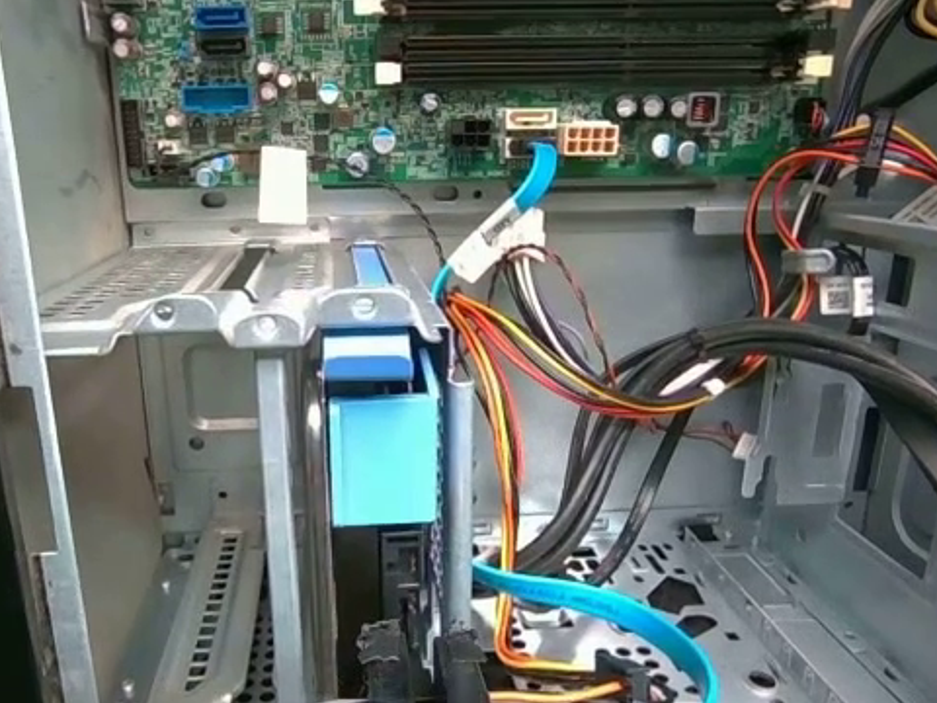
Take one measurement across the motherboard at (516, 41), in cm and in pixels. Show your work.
Actual size ≈ 23.9 cm
Edges: (106, 41), (832, 41)
Size in the image = 832 - 106 = 726 px
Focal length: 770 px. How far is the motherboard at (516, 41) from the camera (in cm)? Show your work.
Depth = focal length × actual size / size in the image = 770 × 23.9 / 726 = 25.3 cm
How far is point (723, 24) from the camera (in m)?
0.262
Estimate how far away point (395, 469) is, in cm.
15.4
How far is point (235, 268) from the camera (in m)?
0.222
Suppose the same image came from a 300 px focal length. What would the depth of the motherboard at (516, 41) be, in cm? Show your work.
Depth = focal length × actual size / size in the image = 300 × 23.9 / 726 = 9.9 cm
